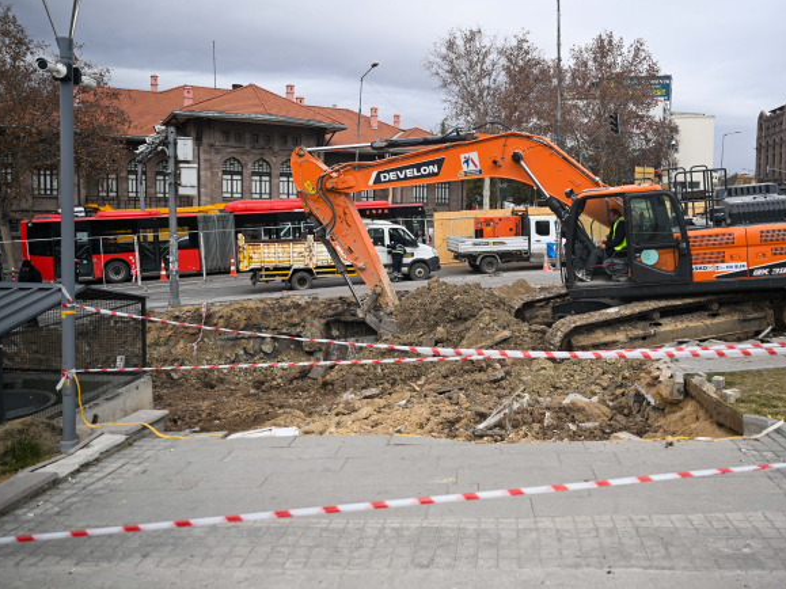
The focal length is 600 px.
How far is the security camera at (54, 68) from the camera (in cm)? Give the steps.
Edges: (37, 65), (68, 74)
True span ≈ 28.3 cm
Span in pixels = √((68 − 37)² + (74 − 65)²) = 32 px
Distance from the camera = focal length × true span / span in pixels = 600 × 28.3 / 32 = 530.6 cm
